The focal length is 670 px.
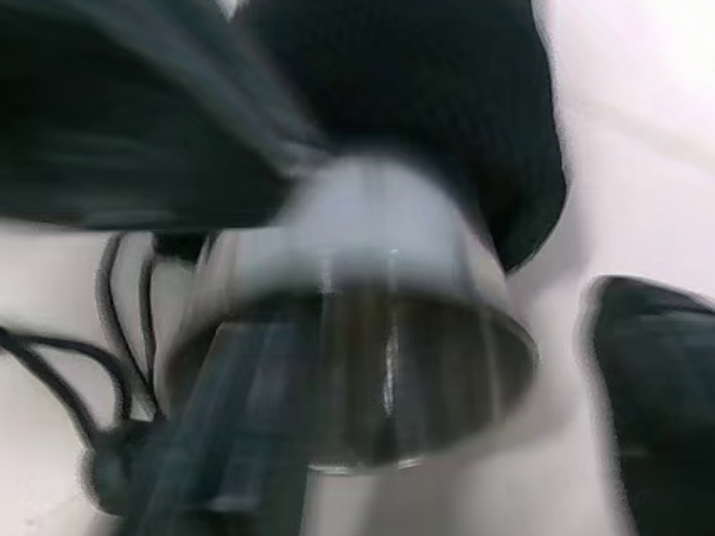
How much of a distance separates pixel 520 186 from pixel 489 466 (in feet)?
0.179

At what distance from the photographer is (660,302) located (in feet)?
0.272

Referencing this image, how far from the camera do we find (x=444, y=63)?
12.6 cm

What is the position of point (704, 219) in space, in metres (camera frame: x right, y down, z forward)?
(0.088, -0.012, 0.164)

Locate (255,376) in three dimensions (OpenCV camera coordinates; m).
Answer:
(-0.011, 0.011, 0.072)

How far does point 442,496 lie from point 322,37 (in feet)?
0.290

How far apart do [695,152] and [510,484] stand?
0.362 feet

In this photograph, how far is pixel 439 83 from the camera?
124 millimetres

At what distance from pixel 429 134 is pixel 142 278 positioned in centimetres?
7.5

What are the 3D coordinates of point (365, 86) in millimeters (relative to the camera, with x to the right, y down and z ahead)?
(1, -33, 119)

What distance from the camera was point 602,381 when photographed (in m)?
0.086

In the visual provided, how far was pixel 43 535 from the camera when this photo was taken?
4.92 inches

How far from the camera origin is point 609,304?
91 mm

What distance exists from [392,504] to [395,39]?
8.7cm

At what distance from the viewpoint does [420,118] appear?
0.121m

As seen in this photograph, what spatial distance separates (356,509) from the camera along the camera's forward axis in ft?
0.406

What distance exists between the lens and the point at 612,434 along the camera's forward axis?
8.0 centimetres

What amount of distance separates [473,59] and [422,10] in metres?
0.014
